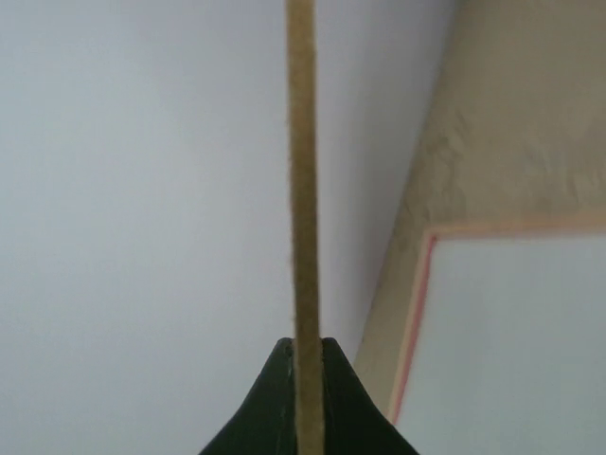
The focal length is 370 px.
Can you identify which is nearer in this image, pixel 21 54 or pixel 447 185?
pixel 21 54

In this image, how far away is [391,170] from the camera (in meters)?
0.655

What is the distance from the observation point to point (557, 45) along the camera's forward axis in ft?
1.507

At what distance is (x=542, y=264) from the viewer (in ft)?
1.296

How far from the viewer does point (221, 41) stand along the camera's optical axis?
531mm

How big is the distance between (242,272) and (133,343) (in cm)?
17.7

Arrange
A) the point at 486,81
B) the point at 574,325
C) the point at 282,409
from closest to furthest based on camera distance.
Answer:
the point at 282,409 < the point at 574,325 < the point at 486,81

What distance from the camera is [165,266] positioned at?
0.517 m

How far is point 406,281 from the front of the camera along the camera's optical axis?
0.585m

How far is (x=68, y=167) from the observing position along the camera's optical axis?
0.462m

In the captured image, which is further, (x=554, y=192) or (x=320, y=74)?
(x=320, y=74)

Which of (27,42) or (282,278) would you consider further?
(282,278)

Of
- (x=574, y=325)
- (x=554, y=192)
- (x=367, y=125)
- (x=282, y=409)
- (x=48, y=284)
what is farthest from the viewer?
(x=367, y=125)

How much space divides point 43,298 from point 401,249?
1.704 feet

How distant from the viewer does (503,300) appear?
42.4 centimetres

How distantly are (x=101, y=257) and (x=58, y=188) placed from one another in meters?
0.101

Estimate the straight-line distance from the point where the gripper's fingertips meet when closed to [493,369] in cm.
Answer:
39.6

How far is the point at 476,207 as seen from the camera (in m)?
0.501

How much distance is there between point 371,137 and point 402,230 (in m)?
0.168

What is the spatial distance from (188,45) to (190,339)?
0.419 meters

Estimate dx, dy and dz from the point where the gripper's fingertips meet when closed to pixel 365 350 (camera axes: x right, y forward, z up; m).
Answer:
(0.103, 0.530, -0.172)

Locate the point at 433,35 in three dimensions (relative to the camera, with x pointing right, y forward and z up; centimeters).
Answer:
(23.7, 67.6, 35.6)

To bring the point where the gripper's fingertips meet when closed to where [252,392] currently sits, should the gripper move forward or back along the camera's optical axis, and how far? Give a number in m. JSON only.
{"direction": "back", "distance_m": 0.029}

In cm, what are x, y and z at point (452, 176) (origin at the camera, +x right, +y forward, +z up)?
(22.5, 56.1, 7.9)

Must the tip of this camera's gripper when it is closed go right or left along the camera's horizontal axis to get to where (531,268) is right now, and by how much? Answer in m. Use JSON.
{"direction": "right", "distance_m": 0.250}

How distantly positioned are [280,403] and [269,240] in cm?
51.4

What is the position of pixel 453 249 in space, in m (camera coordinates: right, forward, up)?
(0.209, 0.517, -0.029)
